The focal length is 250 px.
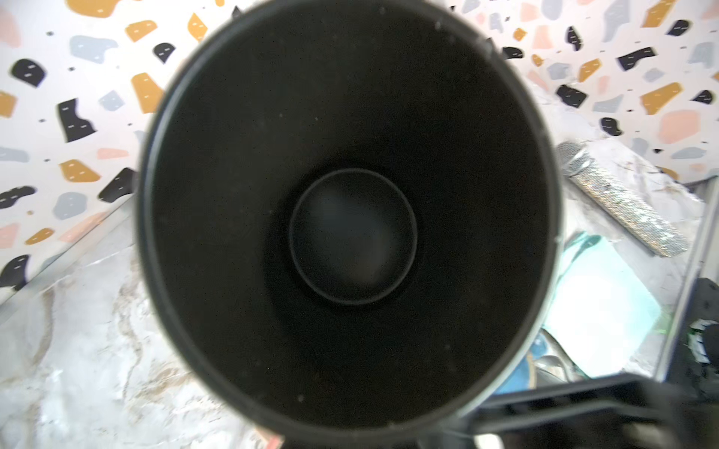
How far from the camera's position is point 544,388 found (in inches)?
3.72

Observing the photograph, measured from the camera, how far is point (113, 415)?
28.8 centimetres

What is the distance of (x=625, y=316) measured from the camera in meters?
0.367

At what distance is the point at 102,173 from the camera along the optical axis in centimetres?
32.7

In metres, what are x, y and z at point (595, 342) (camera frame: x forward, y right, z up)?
(0.353, 0.338, -0.138)

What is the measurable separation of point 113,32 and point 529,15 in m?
0.656

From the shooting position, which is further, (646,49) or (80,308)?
(646,49)

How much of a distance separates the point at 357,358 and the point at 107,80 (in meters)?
0.388

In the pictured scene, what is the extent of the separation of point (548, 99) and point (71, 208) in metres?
0.781

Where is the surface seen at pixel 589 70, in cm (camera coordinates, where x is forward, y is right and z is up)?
(48.6, 45.1, 29.8)

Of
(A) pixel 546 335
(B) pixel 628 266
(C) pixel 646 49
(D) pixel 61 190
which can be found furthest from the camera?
(C) pixel 646 49

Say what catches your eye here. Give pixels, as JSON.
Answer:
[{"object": "black mug", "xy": [352, 237]}]

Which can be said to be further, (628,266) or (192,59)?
(628,266)

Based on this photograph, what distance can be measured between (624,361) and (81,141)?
74.2cm

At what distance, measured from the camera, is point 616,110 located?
50.0 cm

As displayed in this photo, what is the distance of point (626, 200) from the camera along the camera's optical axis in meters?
0.391

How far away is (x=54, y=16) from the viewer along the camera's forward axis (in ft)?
0.729

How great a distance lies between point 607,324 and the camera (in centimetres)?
36.1
